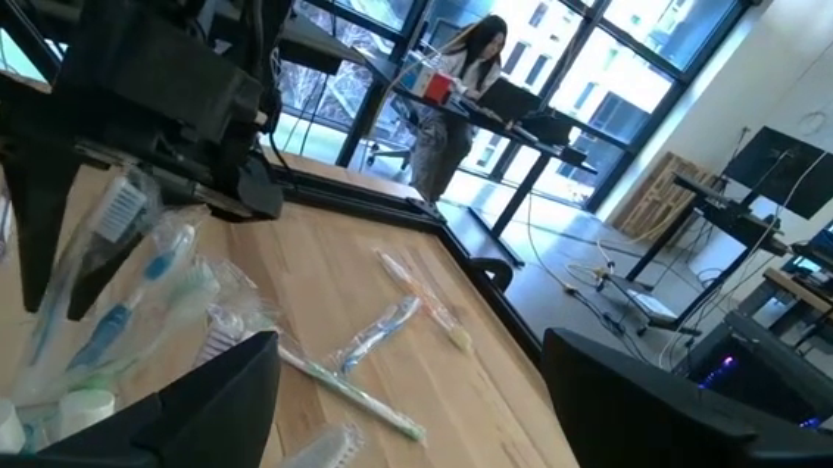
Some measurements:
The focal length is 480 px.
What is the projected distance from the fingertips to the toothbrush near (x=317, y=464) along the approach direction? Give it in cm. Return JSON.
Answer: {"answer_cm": 4.4}
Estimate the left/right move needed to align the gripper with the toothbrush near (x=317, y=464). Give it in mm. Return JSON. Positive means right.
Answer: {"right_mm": -32}
